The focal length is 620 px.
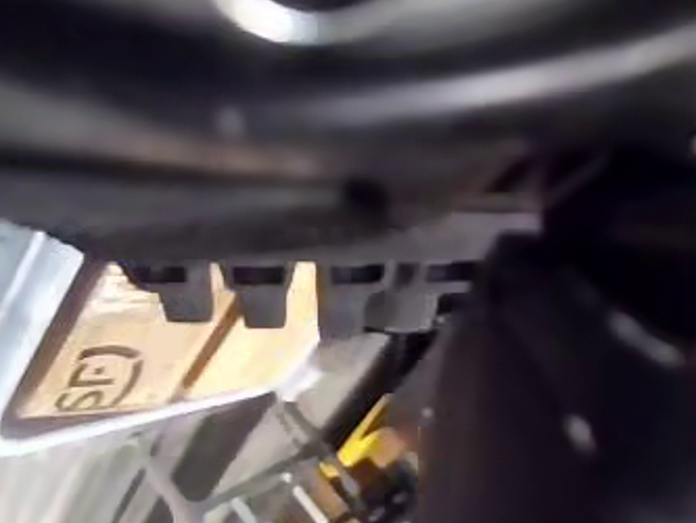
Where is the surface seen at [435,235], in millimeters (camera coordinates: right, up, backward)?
(12, 3, -90)

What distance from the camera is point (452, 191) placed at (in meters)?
0.063

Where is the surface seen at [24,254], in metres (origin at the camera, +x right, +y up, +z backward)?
(-0.209, 0.004, -0.397)

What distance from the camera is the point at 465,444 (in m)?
0.059

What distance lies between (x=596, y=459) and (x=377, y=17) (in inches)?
1.45

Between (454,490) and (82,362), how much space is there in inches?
18.97

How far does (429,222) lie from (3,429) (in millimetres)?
500

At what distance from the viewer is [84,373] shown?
0.490 metres

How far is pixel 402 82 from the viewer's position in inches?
1.98

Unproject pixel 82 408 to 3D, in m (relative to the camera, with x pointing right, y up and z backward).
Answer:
(-0.224, -0.124, -0.503)

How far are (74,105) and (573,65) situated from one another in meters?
0.038

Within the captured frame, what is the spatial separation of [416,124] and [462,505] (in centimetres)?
3.6

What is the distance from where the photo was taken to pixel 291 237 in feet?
0.252

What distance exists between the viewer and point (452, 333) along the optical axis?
6.5cm

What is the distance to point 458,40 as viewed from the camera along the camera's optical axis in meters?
0.049

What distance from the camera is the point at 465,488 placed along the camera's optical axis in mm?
59

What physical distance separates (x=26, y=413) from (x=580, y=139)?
51.3 centimetres

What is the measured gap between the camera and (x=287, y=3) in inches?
1.93
